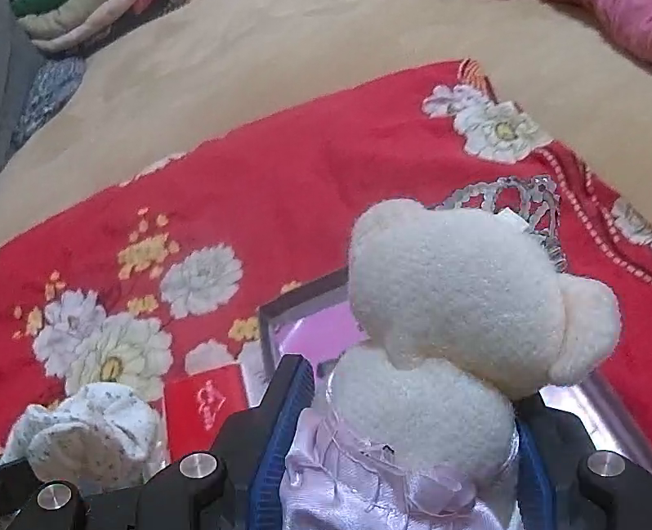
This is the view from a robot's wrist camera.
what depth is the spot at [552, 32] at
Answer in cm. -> 73.3 cm
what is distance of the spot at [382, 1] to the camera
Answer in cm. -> 103.8 cm
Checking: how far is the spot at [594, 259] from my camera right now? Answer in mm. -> 407 mm
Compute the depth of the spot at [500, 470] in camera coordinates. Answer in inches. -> 3.3 in
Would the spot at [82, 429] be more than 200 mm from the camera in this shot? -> no
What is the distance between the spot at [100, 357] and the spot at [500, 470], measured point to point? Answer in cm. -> 55.7 cm
